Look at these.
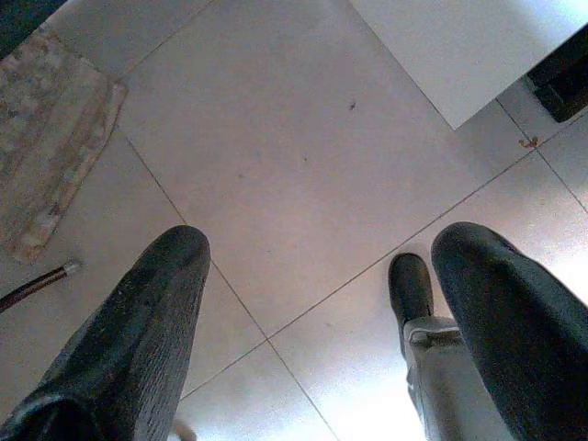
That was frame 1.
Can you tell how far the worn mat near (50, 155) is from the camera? 74.7 centimetres from the camera.
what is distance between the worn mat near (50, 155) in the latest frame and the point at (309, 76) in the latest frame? They're about 53.7 centimetres apart.
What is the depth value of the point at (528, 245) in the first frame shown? Its depth is about 60.6 centimetres.
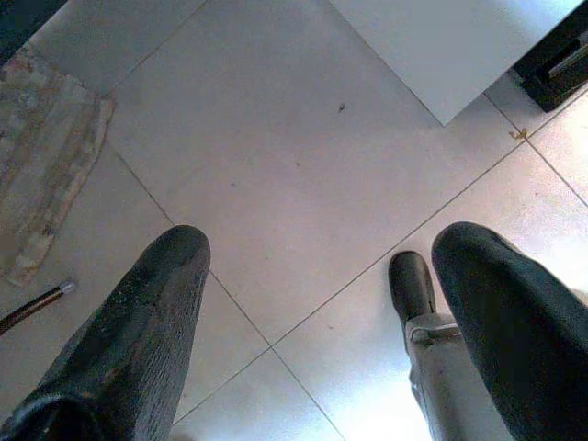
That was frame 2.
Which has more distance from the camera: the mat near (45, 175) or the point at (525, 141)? Probably the mat near (45, 175).
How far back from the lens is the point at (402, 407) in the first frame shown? The depth is 63.4 centimetres.
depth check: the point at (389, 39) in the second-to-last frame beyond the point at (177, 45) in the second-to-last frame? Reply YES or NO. NO
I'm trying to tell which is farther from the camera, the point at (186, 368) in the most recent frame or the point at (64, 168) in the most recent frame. I'd go with the point at (64, 168) in the most recent frame.
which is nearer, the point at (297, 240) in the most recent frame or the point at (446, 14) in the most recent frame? The nearer one is the point at (446, 14) in the most recent frame.
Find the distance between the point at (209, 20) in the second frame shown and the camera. Its depth is about 69.1 centimetres.
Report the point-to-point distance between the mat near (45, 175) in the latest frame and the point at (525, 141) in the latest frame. Looks like 88.5 centimetres.
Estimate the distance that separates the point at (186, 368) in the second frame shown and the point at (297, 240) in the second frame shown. Just about 57.5 centimetres.
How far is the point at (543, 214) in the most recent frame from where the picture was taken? I'd say 60.3 centimetres.
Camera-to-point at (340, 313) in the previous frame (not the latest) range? Its depth is about 65.2 centimetres.
